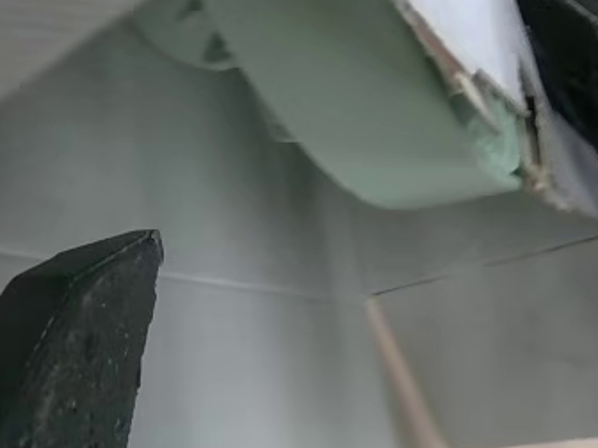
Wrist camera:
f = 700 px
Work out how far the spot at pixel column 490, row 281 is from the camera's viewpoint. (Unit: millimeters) Looks like 213 millimeters.
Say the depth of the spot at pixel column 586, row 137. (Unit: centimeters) The camera is 14.8 centimeters from the spot at pixel column 586, row 137.
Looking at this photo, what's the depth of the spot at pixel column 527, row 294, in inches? Depth: 8.2 inches.
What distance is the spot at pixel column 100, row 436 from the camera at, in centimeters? Somewhere near 7.9 centimeters.
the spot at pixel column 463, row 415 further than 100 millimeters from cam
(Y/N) Y
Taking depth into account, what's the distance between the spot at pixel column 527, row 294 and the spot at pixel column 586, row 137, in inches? My estimate is 2.9 inches.
